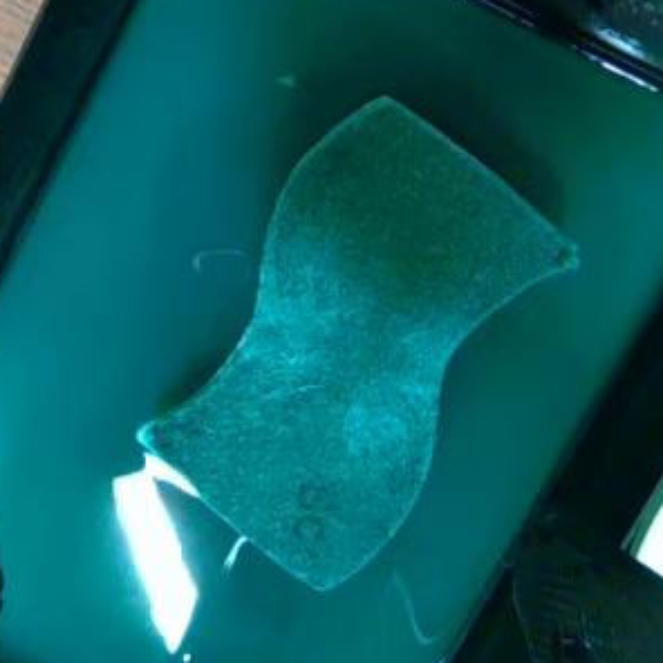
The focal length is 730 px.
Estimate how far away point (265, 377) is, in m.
0.20
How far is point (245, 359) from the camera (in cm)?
19.9
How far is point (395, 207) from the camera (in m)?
0.19
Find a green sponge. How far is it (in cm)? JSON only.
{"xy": [411, 243], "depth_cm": 18.7}
